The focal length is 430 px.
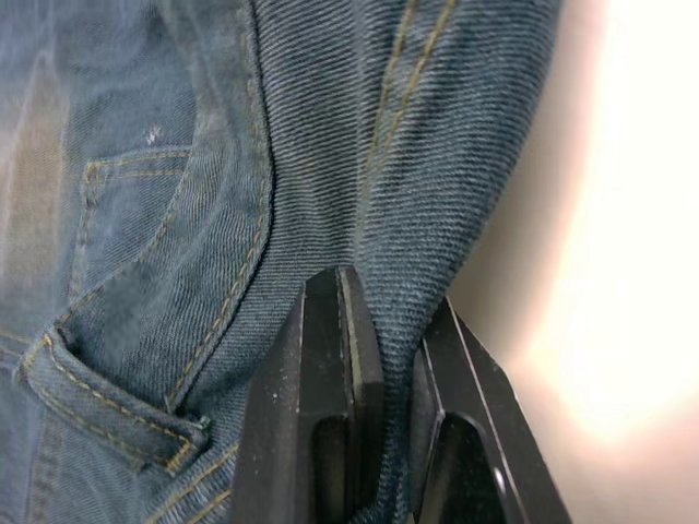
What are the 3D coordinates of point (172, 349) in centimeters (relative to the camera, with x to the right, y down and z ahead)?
(-4.1, 2.1, 10.2)

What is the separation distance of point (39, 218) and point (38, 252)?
0.044ft

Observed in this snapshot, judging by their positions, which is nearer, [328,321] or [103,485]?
[328,321]

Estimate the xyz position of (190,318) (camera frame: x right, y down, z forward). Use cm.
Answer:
(-3.7, 1.4, 10.3)

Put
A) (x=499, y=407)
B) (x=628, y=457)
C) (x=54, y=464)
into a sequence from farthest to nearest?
(x=54, y=464) → (x=628, y=457) → (x=499, y=407)

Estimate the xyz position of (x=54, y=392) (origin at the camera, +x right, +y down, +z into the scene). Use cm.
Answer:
(-7.4, 3.3, 10.7)

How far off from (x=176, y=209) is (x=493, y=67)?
0.09 m

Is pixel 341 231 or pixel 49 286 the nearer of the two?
pixel 341 231

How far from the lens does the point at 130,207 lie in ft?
0.41

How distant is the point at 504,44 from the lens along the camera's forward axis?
6.5 cm

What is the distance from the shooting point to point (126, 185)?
13.1 cm

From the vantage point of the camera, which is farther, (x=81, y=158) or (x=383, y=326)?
(x=81, y=158)

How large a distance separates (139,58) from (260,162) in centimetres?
7.2

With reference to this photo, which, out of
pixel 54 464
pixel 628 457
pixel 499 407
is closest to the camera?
pixel 499 407

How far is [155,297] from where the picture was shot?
10.8 cm

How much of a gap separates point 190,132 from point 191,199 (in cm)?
2.1

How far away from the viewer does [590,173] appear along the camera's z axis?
88 millimetres

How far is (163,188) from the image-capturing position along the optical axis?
121 mm

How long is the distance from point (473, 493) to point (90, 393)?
9.2cm

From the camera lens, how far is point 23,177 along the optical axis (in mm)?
162

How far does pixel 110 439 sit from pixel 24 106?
0.14 metres

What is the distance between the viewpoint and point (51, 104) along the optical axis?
6.22 inches

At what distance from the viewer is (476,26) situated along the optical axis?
66mm
